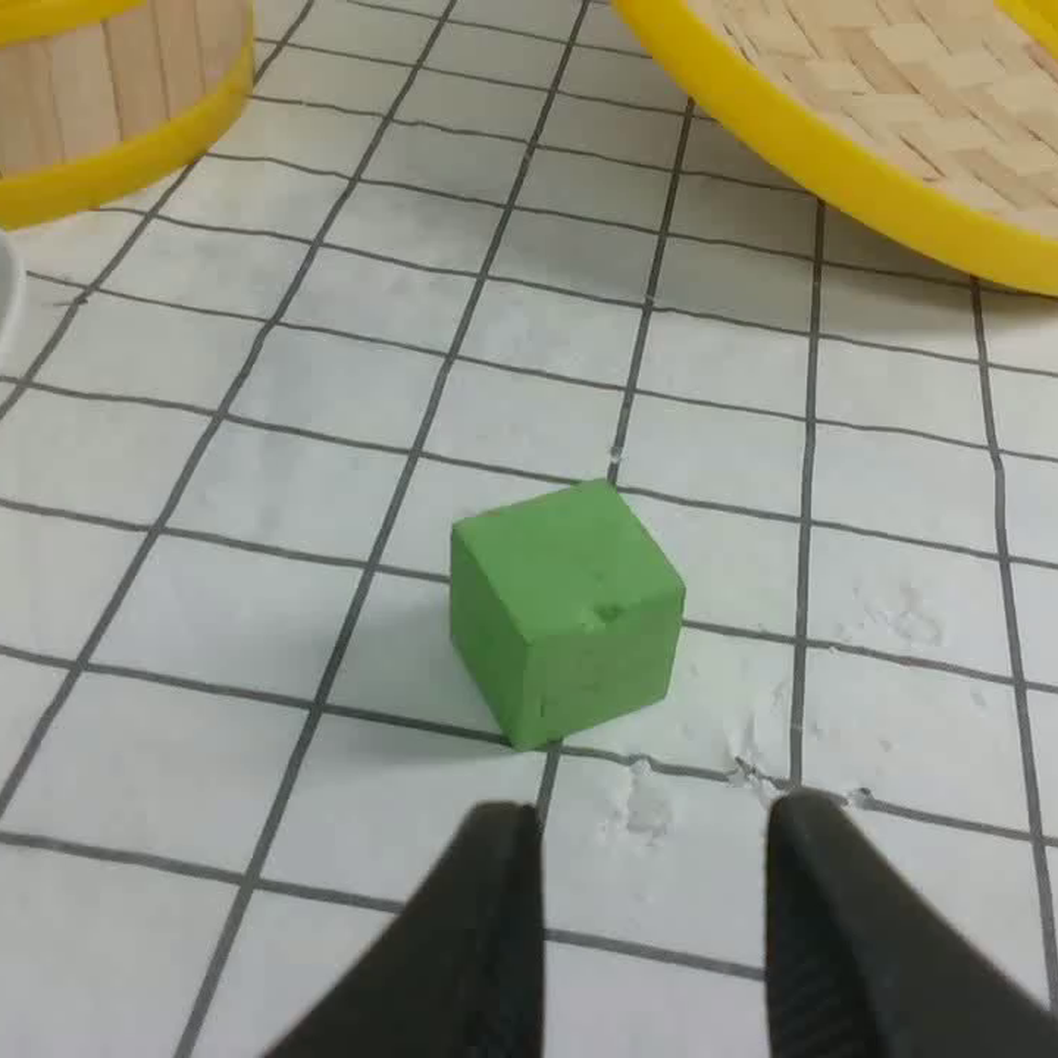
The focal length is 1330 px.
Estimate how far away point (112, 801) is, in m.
0.242
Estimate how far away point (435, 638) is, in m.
0.278
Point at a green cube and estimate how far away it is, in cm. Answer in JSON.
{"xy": [566, 609], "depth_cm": 24.2}
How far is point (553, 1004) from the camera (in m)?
0.223
